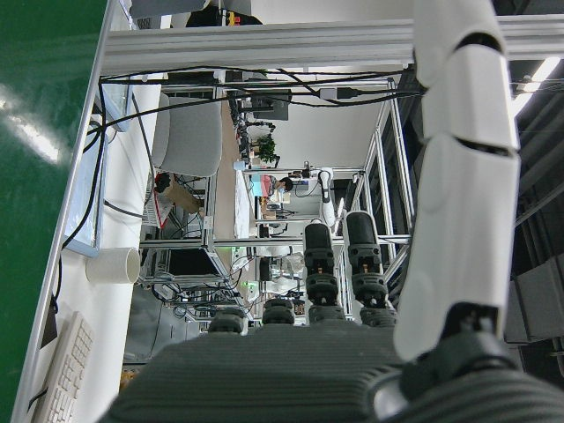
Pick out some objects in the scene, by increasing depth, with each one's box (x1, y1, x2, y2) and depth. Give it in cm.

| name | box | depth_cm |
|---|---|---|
| white keyboard | [33, 311, 93, 423] | 78.7 |
| white paper roll | [85, 248, 140, 284] | 93.5 |
| gray office chair | [152, 94, 222, 177] | 191.0 |

